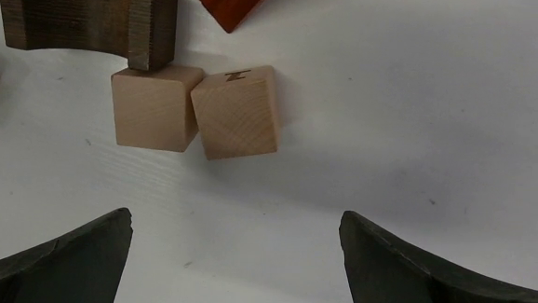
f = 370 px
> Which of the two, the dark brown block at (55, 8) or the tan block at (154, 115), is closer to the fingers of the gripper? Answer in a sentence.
Checking the dark brown block at (55, 8) against the tan block at (154, 115), the one nearer my gripper is the tan block.
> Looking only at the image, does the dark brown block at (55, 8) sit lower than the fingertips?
No.
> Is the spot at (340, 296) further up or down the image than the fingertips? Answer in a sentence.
The spot at (340, 296) is further down in the image.
